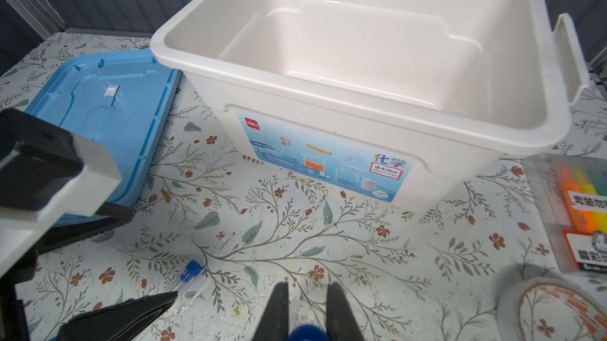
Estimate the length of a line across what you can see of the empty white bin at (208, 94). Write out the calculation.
Physical size ≈ 32.6 cm
Edge pixels: (160, 63), (578, 97)
Apparent size = √((578 − 160)² + (97 − 63)²) = 419 px
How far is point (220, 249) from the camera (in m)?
0.289
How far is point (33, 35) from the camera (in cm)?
57.1
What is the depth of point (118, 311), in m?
0.153
